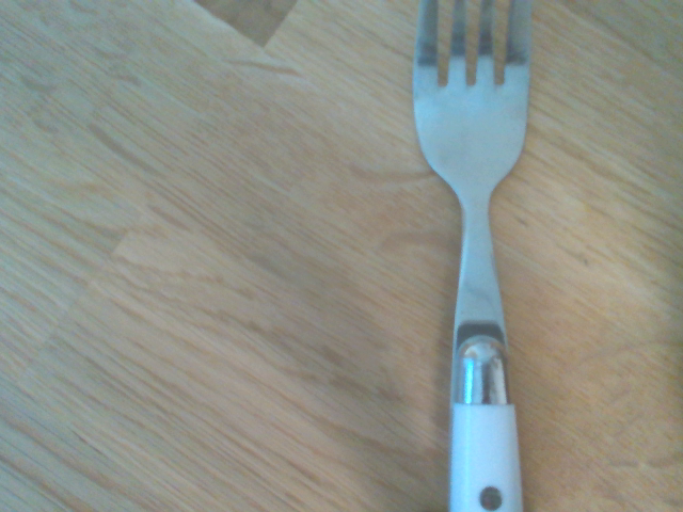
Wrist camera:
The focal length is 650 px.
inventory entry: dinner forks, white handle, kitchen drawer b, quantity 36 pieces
Prompt: camera to point column 524, row 281 distance pls
Answer in cm.
Response: 15.3

Prompt: Camera-to-point column 191, row 319 range (cm)?
Response: 15.5

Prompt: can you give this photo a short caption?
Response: white-handled fork on a wooden surface

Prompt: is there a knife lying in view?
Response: no, there's no knife in view.

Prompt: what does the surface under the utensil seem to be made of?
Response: it looks like it's made of wood.

Prompt: Can you tell how far the fork at column 475, row 213 is from the camera (cm)?
Response: 15.3

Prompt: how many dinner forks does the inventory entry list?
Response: the entry lists 36 pieces.

